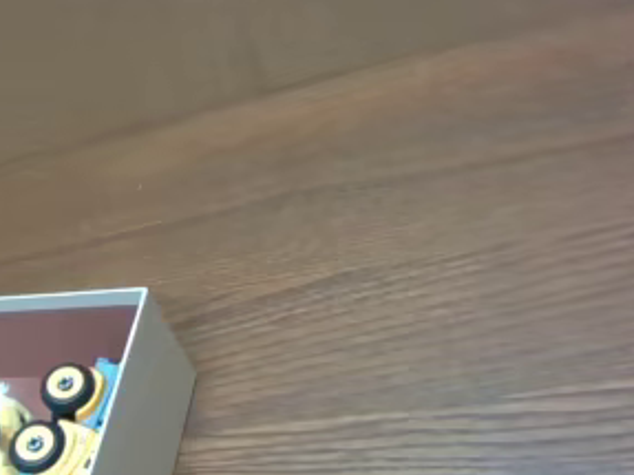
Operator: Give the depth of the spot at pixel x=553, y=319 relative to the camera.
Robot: I'd say 46.0cm.
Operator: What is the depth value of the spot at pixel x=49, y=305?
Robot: Estimated at 44.0cm.
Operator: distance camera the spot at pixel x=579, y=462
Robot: I'd say 39.3cm.
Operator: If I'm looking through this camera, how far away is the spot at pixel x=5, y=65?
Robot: Looks like 66.2cm.
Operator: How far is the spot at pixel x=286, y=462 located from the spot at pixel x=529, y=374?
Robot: Somewhere around 15.0cm.
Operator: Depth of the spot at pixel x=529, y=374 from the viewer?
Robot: Estimated at 43.6cm.
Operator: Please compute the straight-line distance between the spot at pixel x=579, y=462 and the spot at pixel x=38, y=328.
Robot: About 33.3cm apart.
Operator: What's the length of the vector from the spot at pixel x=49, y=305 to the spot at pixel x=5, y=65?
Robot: 33.1cm or so.
